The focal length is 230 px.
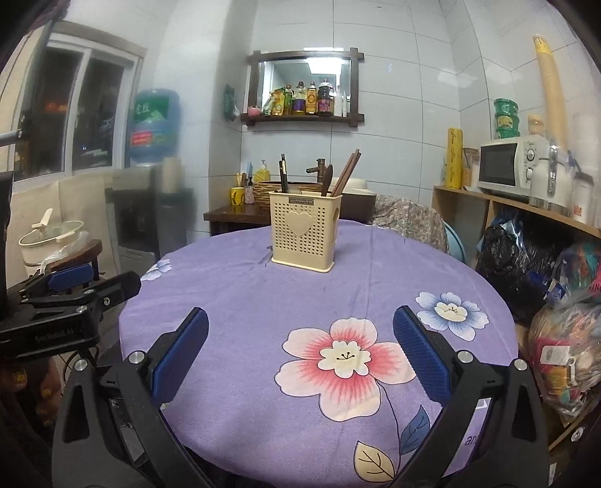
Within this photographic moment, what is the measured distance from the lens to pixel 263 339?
268 millimetres

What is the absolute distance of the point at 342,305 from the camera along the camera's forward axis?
350 mm

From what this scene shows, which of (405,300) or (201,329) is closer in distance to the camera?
(201,329)

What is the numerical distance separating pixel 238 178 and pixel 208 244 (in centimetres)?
92.7

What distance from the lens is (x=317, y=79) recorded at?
1.21m

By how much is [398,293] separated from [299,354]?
22.7 cm

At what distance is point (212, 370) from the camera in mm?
211

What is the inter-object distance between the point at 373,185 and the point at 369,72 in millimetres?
769

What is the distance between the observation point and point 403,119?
1197mm

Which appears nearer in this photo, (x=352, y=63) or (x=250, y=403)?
(x=250, y=403)

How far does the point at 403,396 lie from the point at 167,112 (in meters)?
1.29

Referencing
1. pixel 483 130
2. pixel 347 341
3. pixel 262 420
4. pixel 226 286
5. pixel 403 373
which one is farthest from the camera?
pixel 483 130

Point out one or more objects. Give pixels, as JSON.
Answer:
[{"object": "brown spoon", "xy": [326, 181]}]

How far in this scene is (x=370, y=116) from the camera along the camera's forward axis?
4.036 ft

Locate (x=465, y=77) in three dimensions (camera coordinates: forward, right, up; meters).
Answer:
(0.905, 1.067, 1.069)

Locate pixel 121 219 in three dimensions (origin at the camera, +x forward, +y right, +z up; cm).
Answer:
(93.2, -93.0, 12.0)

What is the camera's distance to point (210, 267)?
0.46 metres

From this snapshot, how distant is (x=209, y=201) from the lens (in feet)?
3.72
